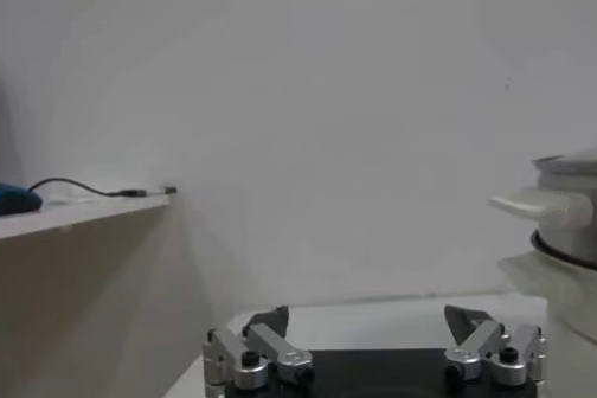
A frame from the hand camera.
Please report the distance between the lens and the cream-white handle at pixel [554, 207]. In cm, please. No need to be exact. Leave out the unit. 27
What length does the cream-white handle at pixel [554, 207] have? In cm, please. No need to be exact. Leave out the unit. 8
